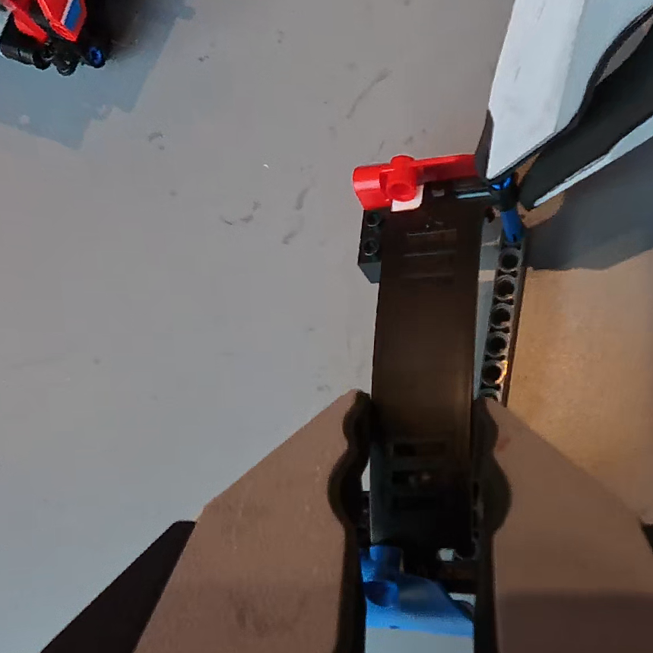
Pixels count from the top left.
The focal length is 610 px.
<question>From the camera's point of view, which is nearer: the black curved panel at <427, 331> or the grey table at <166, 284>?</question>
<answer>The black curved panel</answer>
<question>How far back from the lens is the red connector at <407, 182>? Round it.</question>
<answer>16cm</answer>
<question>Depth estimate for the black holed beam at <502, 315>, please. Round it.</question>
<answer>17cm</answer>
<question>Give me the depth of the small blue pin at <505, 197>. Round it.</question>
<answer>16cm</answer>
